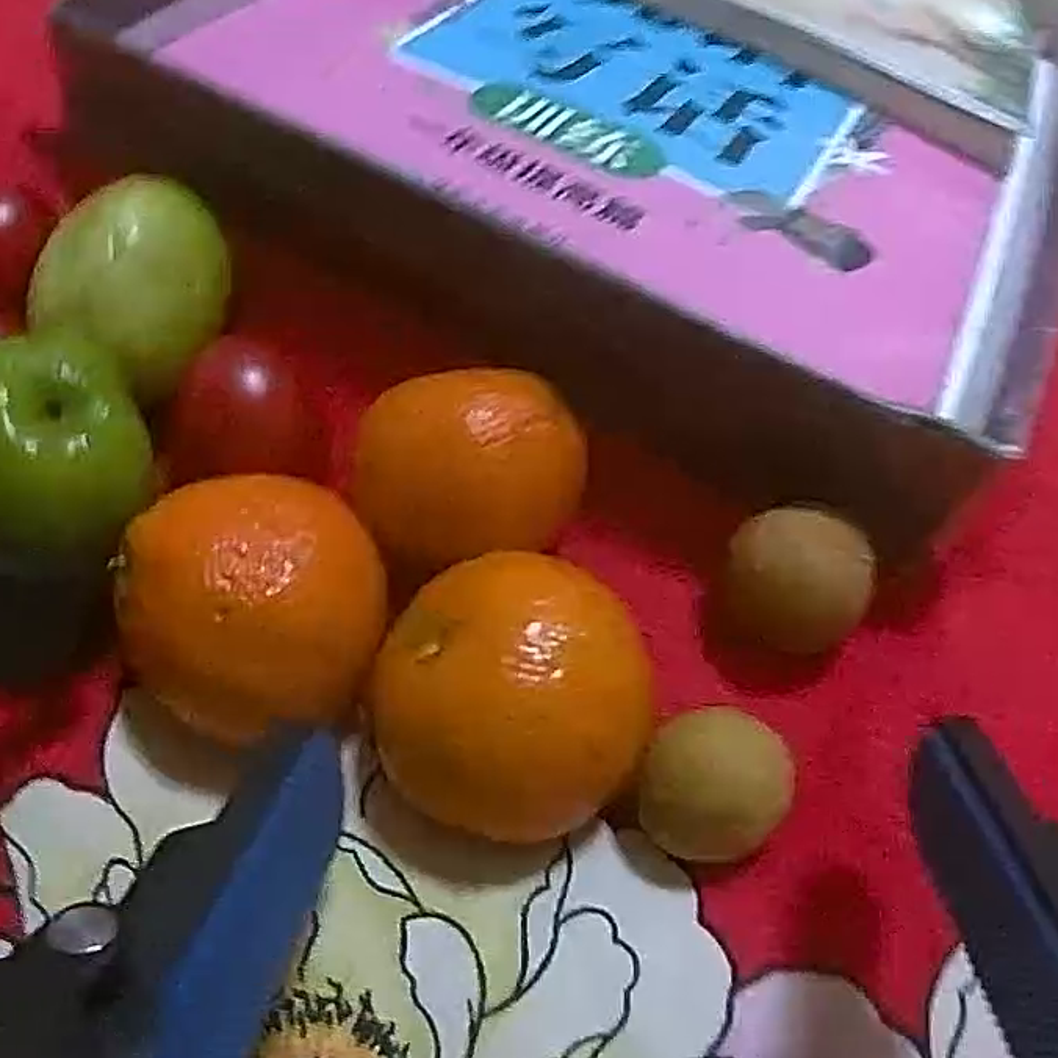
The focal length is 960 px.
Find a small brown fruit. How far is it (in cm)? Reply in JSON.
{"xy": [716, 783], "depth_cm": 12.9}
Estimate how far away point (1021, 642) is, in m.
0.16
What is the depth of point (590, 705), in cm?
12.4
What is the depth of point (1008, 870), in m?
0.09
